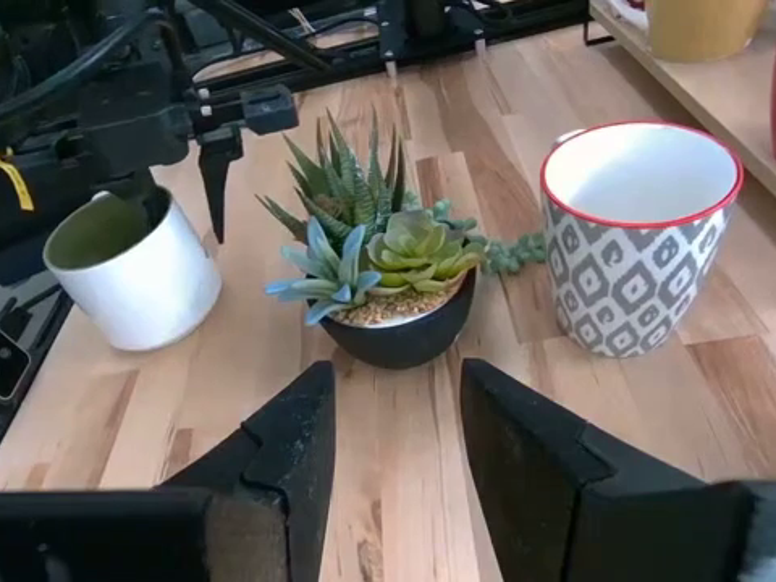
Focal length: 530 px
Question: Is it the spiky plant near (x=351, y=196) or the white mug near (x=133, y=267) that's closer to the gripper fingers?
Answer: The spiky plant

